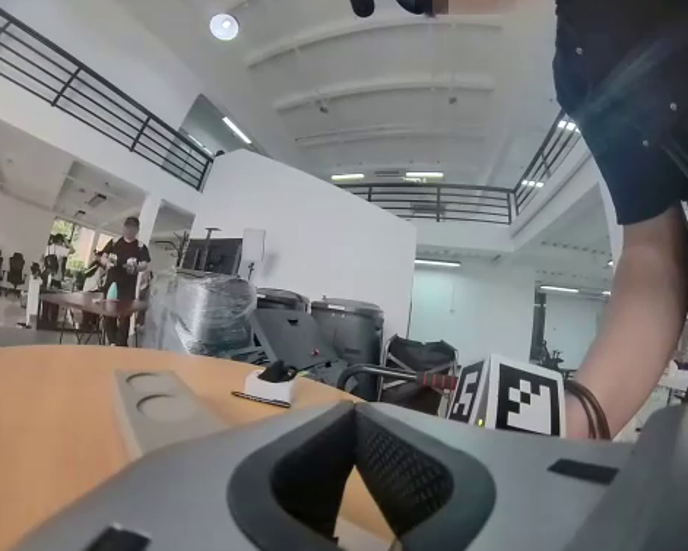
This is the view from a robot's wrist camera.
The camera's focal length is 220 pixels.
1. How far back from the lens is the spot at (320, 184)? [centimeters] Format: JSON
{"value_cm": 318.2}
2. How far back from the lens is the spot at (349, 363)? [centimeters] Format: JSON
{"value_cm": 158.6}
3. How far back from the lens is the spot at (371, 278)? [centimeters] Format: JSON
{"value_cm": 265.4}
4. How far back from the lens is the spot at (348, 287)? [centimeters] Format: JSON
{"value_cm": 269.7}
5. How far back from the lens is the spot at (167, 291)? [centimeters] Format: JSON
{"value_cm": 121.1}
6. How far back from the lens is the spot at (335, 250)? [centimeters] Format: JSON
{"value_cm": 285.4}
